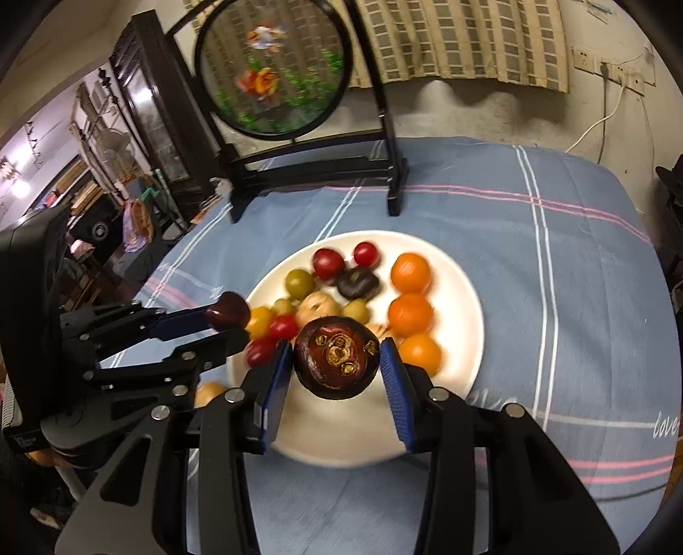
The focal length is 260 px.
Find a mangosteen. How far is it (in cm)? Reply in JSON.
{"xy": [336, 363], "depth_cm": 11.2}
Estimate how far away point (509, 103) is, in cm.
61.6
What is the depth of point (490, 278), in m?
0.248
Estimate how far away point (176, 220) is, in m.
1.784
